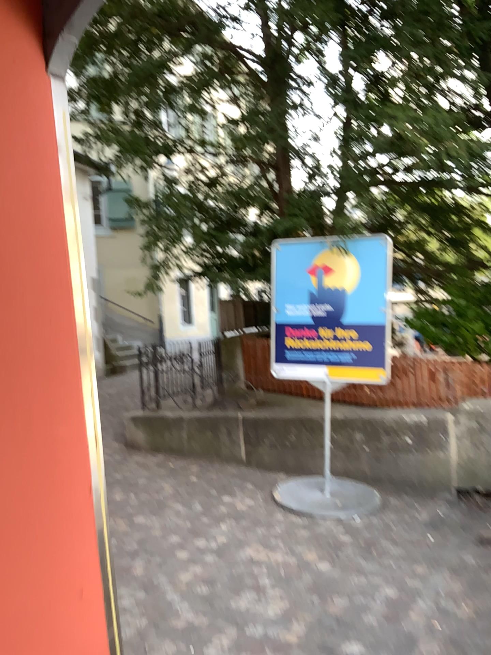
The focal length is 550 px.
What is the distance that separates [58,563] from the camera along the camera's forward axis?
895mm

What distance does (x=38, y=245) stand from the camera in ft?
2.92

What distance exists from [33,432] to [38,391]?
6 cm

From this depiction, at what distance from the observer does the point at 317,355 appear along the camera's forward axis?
15.8 feet

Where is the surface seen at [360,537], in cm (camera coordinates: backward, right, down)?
(-403, 84, 156)

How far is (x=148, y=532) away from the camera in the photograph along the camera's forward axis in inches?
164

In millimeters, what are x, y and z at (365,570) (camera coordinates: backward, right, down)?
(-3449, 749, 1539)

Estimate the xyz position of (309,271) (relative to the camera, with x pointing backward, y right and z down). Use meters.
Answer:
(-4.81, 0.55, -0.48)

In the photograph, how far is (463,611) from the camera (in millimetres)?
2887

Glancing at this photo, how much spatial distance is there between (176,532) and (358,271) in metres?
2.56

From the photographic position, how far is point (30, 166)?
0.89 m

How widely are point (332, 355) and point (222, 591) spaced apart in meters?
2.20

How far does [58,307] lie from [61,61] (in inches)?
16.6

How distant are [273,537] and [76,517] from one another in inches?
133

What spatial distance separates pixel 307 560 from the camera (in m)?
3.64

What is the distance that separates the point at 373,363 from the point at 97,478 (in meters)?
3.97

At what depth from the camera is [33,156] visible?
0.89m

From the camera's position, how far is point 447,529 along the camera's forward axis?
4.14 m
